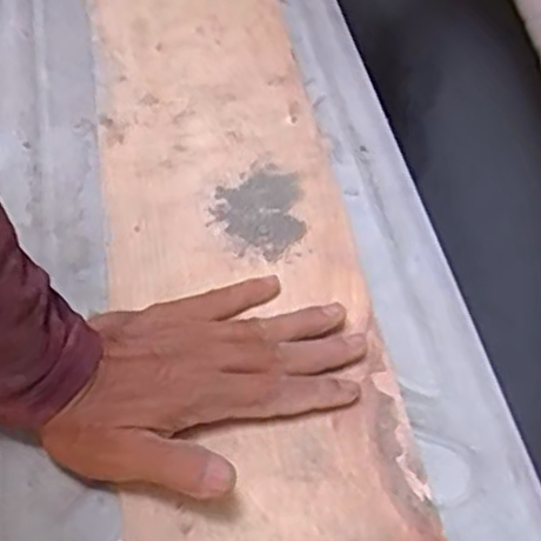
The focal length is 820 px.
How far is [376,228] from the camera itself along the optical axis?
1.711ft

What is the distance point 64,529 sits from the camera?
399mm

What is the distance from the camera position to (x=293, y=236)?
1.656 ft

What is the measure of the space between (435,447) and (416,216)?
0.16 meters

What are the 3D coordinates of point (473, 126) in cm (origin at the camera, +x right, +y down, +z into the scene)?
(20.8, -14.8, 85.3)

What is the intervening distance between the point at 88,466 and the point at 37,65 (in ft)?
1.14

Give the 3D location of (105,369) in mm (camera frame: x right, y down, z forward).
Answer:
(-84, 51, 410)

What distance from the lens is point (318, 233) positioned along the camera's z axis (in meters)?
0.51

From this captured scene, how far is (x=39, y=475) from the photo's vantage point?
0.41m

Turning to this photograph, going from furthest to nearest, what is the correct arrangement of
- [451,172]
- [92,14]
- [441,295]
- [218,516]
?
[451,172]
[92,14]
[441,295]
[218,516]

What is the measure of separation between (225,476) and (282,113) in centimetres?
28.3

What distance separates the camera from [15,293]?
369 mm

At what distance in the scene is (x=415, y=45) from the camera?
94.7 cm

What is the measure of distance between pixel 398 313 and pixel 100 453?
195 millimetres

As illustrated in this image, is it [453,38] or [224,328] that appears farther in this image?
[453,38]

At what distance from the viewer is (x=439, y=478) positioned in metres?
0.42

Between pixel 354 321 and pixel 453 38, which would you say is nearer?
pixel 354 321

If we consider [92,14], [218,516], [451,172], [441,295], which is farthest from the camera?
[451,172]

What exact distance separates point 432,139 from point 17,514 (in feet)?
2.15

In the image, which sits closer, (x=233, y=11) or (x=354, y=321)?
(x=354, y=321)

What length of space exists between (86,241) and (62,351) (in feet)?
0.43

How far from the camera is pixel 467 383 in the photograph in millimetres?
464

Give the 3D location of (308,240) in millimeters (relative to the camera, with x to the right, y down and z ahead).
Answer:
(23, -18, 503)
